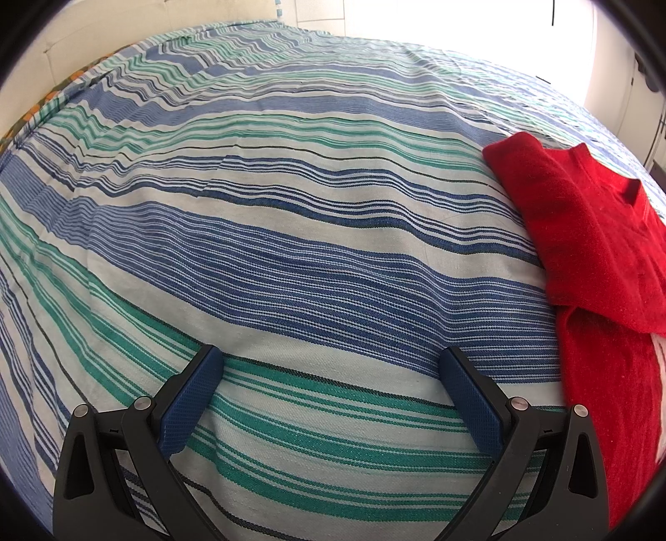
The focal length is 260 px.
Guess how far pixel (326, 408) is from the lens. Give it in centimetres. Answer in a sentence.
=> It's roughly 8 cm from the lens.
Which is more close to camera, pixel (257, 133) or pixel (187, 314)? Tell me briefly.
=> Closer: pixel (187, 314)
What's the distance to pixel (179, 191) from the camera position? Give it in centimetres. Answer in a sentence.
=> I'd estimate 16 cm.
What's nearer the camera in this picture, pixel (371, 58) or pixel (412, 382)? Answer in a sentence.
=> Pixel (412, 382) sits closer.
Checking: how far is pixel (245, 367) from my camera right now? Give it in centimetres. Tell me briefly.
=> Roughly 9 cm from the viewpoint.
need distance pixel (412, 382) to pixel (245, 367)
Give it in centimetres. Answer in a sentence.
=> I get 6 cm.
